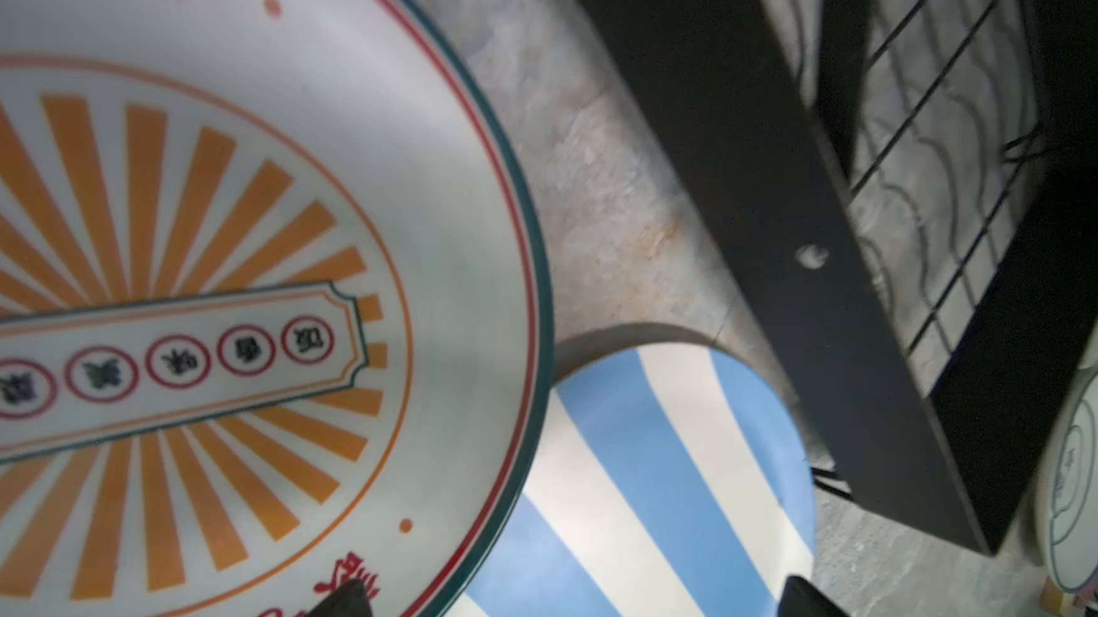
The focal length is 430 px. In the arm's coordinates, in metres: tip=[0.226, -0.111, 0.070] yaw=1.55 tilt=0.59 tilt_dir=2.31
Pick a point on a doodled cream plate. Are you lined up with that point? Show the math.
Doodled cream plate: at (265, 321)
Spot straight below the gripper: (509, 515)
Gap right in the picture: about -0.062 m
Gap up in the picture: about 0.057 m
Picture right, in the arm's axes = (cos(yaw), sin(yaw)) = (cos(1.55), sin(1.55)) = (0.021, 1.000)
Picture up, in the arm's axes = (-sin(yaw), cos(yaw)) = (-1.000, 0.021)
Move = gap right * picture right + gap up * picture up = -0.062 * (0.021, 1.000) + 0.057 * (-1.000, 0.021) = (-0.058, -0.061) m
Target = tip + move = (0.226, -0.111) + (-0.058, -0.061) = (0.168, -0.172) m
Distance to move = sqrt((-0.058)^2 + (-0.061)^2) = 0.084 m
Lined up (within 0.02 m)? 0.084 >= 0.02, so no
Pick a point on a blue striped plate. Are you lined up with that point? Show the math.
Blue striped plate: at (613, 612)
Spot straight below the gripper: (509, 515)
Gap right in the picture: about 0.052 m
Gap up in the picture: about -0.058 m
Picture right, in the arm's axes = (cos(yaw), sin(yaw)) = (cos(1.55), sin(1.55)) = (0.021, 1.000)
Picture up, in the arm's axes = (-sin(yaw), cos(yaw)) = (-1.000, 0.021)
Move = gap right * picture right + gap up * picture up = 0.052 * (0.021, 1.000) + (-0.058) * (-1.000, 0.021) = (0.059, 0.051) m
Target = tip + move = (0.226, -0.111) + (0.059, 0.051) = (0.285, -0.060) m
Distance to move = sqrt(0.059^2 + 0.051^2) = 0.078 m
Lined up (within 0.02 m)? 0.078 >= 0.02, so no
